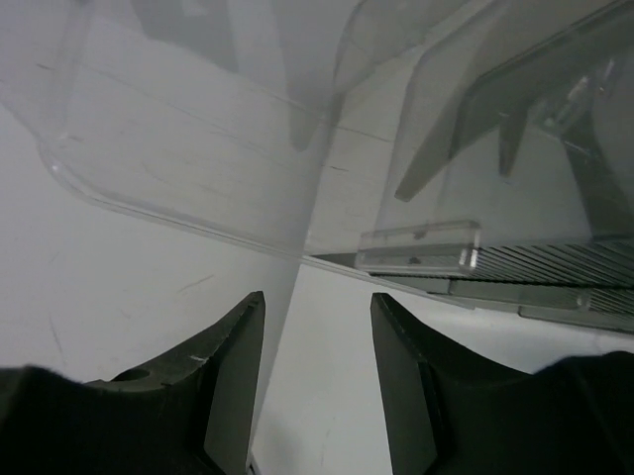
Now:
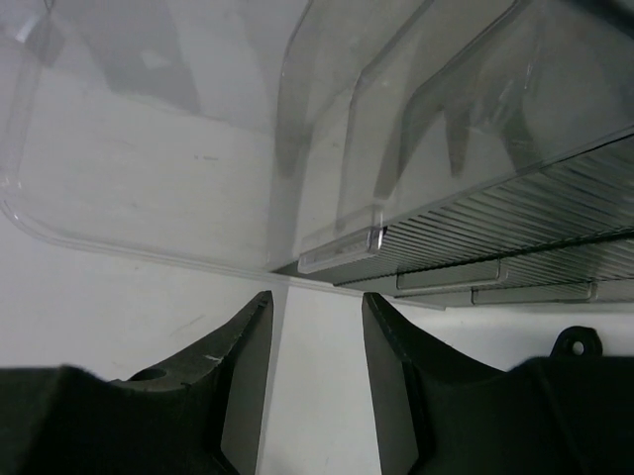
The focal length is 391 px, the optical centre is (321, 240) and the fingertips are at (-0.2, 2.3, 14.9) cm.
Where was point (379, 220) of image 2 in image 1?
[475, 239]
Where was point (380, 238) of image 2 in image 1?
[474, 258]
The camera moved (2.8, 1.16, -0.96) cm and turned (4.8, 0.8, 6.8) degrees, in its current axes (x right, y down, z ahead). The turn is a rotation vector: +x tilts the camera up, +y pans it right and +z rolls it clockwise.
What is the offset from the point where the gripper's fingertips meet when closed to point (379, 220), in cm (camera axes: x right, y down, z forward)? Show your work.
Match in image 1: (475, 239)
Lens distortion: small
Corrected for the turn = (475, 239) rotated by (-4.8, -0.8, -6.8) degrees = (470, 254)
Parallax in x = 470 - 379 = 91 px
Pixels from centre = 470 - 321 = 149 px
Depth = (focal length * move right - pixels from centre * move ahead) / parallax = (391 * 2.8 - 149 * (-0.96)) / 91 = (1094.8 - (-143.04)) / 91 = 1237.84 / 91 = 13.6 cm
Right of the camera = (x - centre x) * depth / focal length = (379 - 321) * 13.6 / 391 = 2.0 cm
Down from the camera = (y - centre y) * depth / focal length = (220 - 240) * 13.6 / 391 = -0.7 cm
Offset = (right, down, depth) - fingertips = (2.0, -0.7, 13.6) - (-0.2, 2.3, 14.9) = (2.2, -3.0, -1.3) cm
Between the fingers? no
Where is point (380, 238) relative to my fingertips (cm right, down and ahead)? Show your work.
Match in image 1: (474, 258)
Lens distortion: small
Corrected for the turn = (474, 258) rotated by (-4.8, -0.8, -6.8) degrees = (472, 273)
Parallax in x = 472 - 380 = 92 px
Pixels from centre = 472 - 321 = 151 px
Depth = (focal length * move right - pixels from centre * move ahead) / parallax = (391 * 2.8 - 151 * (-0.96)) / 92 = (1094.8 - (-144.96)) / 92 = 1239.76 / 92 = 13.5 cm
Right of the camera = (x - centre x) * depth / focal length = (380 - 321) * 13.5 / 391 = 2.0 cm
Down from the camera = (y - centre y) * depth / focal length = (238 - 240) * 13.5 / 391 = -0.1 cm
Offset = (right, down, depth) - fingertips = (2.0, -0.1, 13.5) - (-0.2, 2.3, 14.9) = (2.2, -2.4, -1.4) cm
Between the fingers? no
